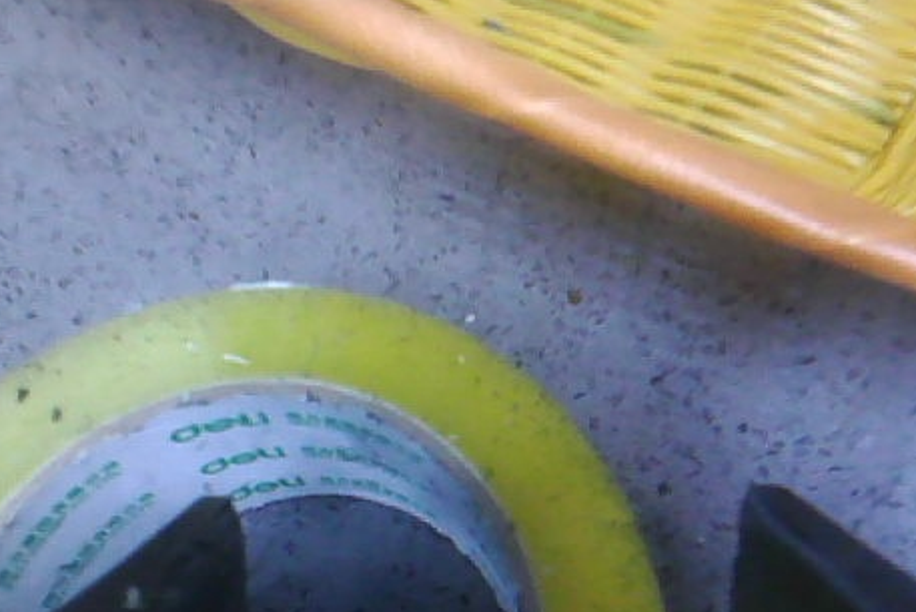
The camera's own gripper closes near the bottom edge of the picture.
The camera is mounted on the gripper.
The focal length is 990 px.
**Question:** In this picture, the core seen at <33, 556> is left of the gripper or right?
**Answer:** Pretty sure it's left.

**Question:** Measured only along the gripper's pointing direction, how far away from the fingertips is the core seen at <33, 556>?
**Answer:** The core seen at <33, 556>: 1.9 centimetres.

